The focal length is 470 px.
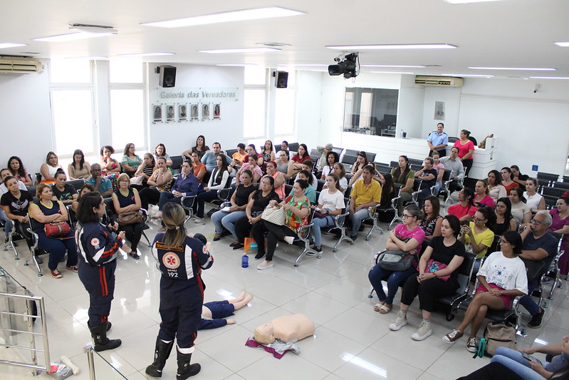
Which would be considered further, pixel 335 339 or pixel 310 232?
pixel 310 232

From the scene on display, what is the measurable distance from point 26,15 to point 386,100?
12.5 m

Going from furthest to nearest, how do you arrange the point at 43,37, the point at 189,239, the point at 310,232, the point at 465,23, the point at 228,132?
1. the point at 228,132
2. the point at 310,232
3. the point at 43,37
4. the point at 189,239
5. the point at 465,23

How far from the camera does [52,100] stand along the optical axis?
991cm

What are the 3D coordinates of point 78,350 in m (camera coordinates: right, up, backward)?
(-1.98, -1.54, -4.56)

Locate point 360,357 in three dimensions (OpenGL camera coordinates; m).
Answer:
(0.74, -1.62, -4.57)

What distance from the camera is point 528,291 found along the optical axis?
16.2 feet

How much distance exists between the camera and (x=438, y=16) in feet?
8.96

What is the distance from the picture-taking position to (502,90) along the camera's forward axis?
43.9ft

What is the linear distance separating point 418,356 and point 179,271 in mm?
2517

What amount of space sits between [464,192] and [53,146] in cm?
807

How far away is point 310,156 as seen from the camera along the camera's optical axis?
11.9m

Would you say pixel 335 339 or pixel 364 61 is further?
pixel 364 61

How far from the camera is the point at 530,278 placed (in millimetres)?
5348

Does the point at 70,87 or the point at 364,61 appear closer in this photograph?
the point at 364,61

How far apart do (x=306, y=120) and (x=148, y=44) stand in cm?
1049

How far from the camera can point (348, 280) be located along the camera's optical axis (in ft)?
20.9

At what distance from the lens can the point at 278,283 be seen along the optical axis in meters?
6.20

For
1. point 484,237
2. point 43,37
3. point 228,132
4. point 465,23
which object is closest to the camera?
point 465,23

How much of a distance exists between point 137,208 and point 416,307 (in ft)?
13.8

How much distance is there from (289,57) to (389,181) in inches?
107

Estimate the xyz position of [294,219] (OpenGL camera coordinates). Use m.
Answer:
(0.14, -0.42, -6.82)

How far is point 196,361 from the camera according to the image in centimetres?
439
